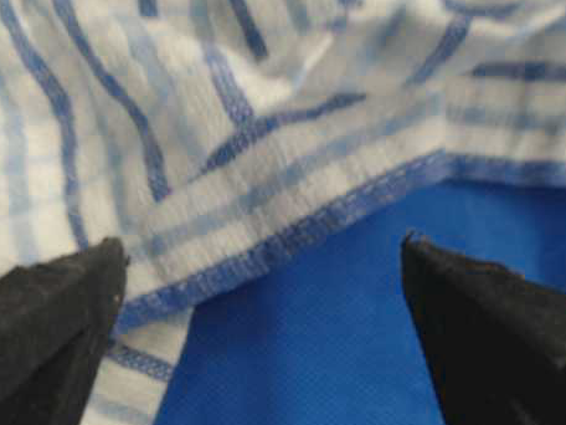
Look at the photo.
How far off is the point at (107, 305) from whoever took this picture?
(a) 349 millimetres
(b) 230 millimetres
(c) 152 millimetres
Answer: (c) 152 millimetres
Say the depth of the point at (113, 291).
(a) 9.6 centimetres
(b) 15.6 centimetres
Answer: (b) 15.6 centimetres
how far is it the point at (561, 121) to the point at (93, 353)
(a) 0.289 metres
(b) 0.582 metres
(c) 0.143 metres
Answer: (c) 0.143 metres
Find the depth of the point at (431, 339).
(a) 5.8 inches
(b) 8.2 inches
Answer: (a) 5.8 inches
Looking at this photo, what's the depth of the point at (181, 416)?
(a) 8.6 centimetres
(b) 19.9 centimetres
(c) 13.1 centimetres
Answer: (b) 19.9 centimetres
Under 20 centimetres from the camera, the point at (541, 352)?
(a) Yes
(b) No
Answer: (a) Yes
